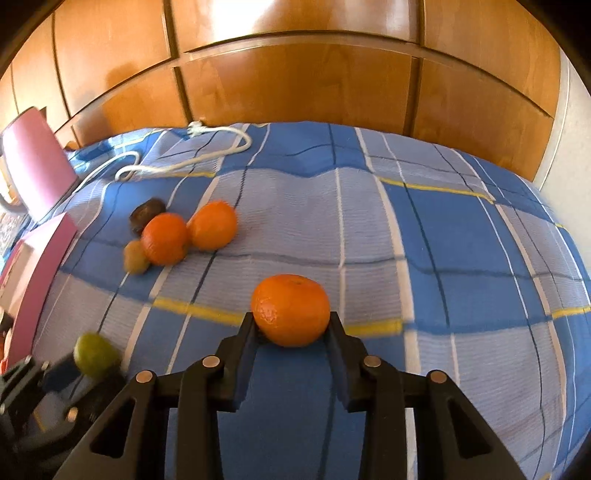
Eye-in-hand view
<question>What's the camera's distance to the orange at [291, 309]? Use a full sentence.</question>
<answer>From the viewpoint of this photo, the orange at [291, 309] is 10.0 cm away.</answer>
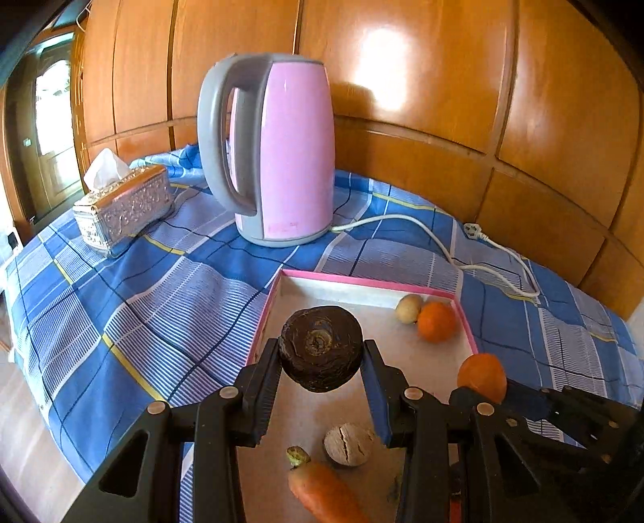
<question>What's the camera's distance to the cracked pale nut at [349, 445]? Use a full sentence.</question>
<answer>From the viewpoint of this photo, the cracked pale nut at [349, 445] is 12.7 cm away.</answer>
